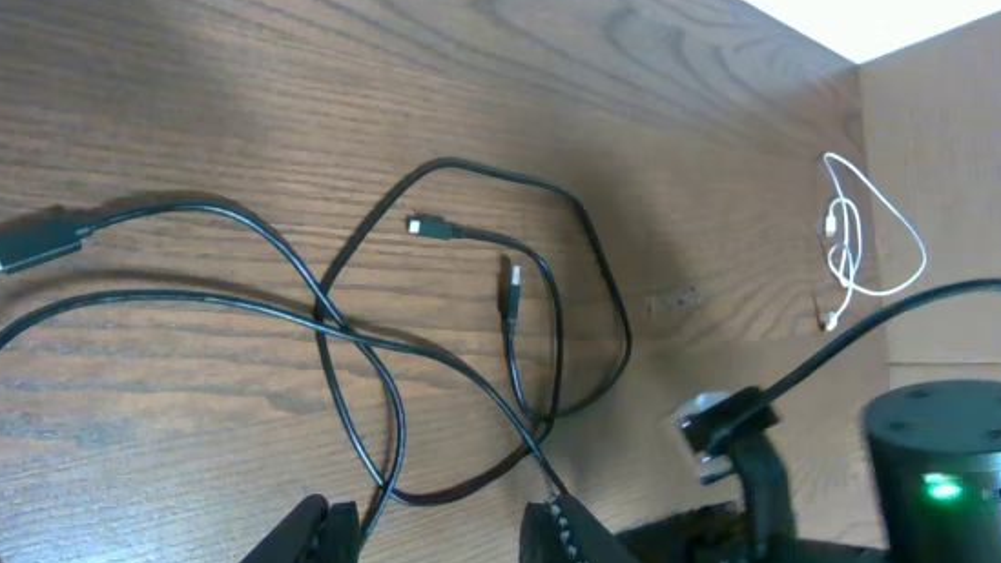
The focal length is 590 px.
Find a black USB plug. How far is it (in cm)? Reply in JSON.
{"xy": [26, 243], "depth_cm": 22.4}
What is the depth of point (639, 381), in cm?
45.5
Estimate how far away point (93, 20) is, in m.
0.246
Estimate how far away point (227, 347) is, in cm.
27.1
